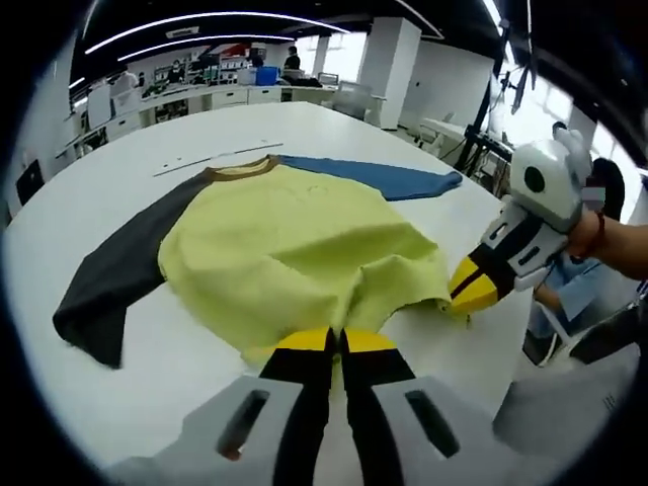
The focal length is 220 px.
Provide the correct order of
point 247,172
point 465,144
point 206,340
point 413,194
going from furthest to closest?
point 465,144
point 413,194
point 247,172
point 206,340

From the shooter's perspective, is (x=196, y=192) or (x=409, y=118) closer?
(x=196, y=192)

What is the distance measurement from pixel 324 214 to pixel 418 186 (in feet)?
0.747

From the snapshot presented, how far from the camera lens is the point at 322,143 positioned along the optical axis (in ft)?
1.577

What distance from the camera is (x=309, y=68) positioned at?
472.3cm

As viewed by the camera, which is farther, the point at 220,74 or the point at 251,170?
the point at 220,74

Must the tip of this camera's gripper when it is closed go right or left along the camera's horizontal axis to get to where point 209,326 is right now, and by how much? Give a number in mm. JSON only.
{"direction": "left", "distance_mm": 98}

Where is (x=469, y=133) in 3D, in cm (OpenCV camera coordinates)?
(55.1, -42.4, 66.5)

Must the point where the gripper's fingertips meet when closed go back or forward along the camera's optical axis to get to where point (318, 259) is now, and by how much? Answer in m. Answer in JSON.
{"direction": "forward", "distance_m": 0.067}

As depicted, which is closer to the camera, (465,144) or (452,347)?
(452,347)

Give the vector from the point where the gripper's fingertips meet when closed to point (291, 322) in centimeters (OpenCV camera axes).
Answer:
(-2.4, 0.3, 0.1)

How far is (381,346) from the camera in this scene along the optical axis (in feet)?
0.296

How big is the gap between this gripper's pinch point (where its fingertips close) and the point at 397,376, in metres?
0.065

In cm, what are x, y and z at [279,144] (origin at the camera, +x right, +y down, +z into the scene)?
(-12.2, -21.0, 44.0)

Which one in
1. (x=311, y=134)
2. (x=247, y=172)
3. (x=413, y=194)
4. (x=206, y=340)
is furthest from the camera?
(x=311, y=134)

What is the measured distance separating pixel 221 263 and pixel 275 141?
383 millimetres

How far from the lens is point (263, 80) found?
6.178 ft

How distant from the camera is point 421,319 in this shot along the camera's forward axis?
0.182 metres

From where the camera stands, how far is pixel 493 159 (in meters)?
1.398

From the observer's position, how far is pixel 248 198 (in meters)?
0.266

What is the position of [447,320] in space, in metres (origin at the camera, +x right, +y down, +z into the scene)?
(0.115, 0.084, 0.183)

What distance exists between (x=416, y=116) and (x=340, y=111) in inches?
114.14

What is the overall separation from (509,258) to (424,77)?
5.529 m

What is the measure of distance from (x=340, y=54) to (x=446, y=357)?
626.8 cm

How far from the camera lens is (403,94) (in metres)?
3.728

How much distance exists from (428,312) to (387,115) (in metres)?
4.651

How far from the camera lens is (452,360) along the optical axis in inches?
5.91
